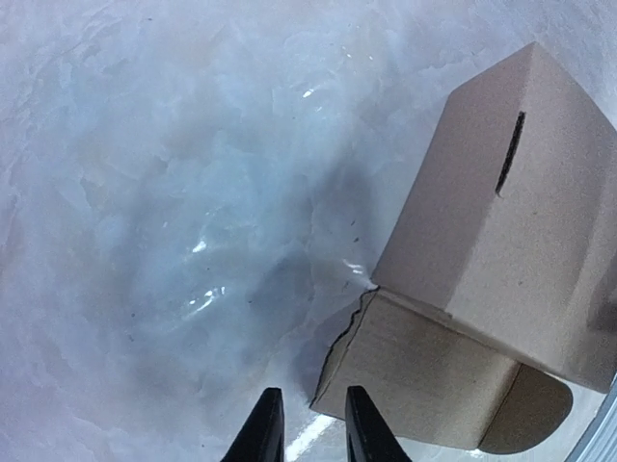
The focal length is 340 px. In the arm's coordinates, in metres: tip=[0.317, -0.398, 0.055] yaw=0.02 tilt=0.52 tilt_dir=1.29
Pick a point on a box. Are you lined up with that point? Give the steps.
Box: pixel (496, 274)
Going straight down, the gripper lands at: (296, 357)
Offset right in the image ≈ 0.049 m
Offset up in the image ≈ 0.037 m
Image right, in the arm's axes = (cos(yaw), sin(yaw)) = (cos(0.02), sin(0.02)) = (1.000, 0.020)
Image up, in the arm's axes = (-sin(yaw), cos(yaw)) = (-0.020, 1.000)
Move = offset right × image right + offset up × image up = 0.049 × (1.000, 0.020) + 0.037 × (-0.020, 1.000) = (0.048, 0.038) m
Goal = tip + move = (0.317, -0.398) + (0.048, 0.038) = (0.365, -0.360) m
Length of the move = √(0.048² + 0.038²) = 0.061 m
Lined up (within 0.02 m)? 0.061 ≥ 0.02, so no
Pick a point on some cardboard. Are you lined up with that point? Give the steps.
Cardboard: pixel (442, 389)
Going straight down, the gripper lands at: (296, 357)
Offset right in the image ≈ 0.071 m
Offset up in the image ≈ -0.025 m
Image right, in the arm's axes = (cos(yaw), sin(yaw)) = (cos(0.02), sin(0.02)) = (1.000, 0.020)
Image up, in the arm's axes = (-sin(yaw), cos(yaw)) = (-0.020, 1.000)
Move = offset right × image right + offset up × image up = 0.071 × (1.000, 0.020) + (-0.025) × (-0.020, 1.000) = (0.071, -0.024) m
Goal = tip + move = (0.317, -0.398) + (0.071, -0.024) = (0.388, -0.422) m
Length of the move = √(0.071² + (-0.024)²) = 0.075 m
Lined up (within 0.02 m)? 0.075 ≥ 0.02, so no
